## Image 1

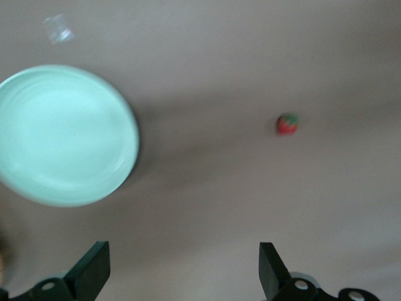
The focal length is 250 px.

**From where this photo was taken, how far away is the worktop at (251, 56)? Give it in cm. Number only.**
37.6

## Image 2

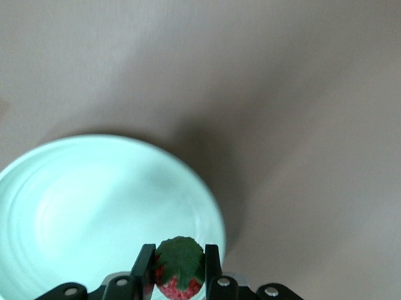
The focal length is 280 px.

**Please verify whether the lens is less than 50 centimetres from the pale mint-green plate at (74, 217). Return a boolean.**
true

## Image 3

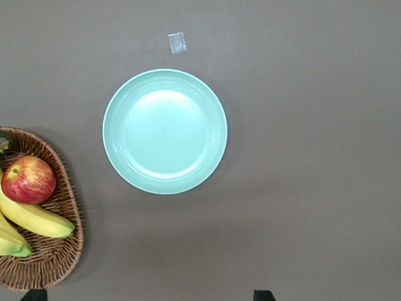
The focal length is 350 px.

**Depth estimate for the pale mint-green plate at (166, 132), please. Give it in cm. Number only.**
56.7

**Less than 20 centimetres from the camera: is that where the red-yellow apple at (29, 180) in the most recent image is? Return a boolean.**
false

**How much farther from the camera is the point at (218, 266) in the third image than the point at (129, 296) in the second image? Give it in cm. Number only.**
49.4

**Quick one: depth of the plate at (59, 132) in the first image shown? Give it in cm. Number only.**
36.4

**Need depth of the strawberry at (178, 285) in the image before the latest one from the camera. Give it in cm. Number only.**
13.5

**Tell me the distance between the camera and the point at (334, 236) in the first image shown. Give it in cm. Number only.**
51.3

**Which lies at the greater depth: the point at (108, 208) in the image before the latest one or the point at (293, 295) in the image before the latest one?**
point at (108, 208) in the image before the latest one

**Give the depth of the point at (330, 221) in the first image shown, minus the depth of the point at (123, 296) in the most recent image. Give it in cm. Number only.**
-9.8

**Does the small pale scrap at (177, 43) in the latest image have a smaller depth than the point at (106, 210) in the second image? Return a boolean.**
false

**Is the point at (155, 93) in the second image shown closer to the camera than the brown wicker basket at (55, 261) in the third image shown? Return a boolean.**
true

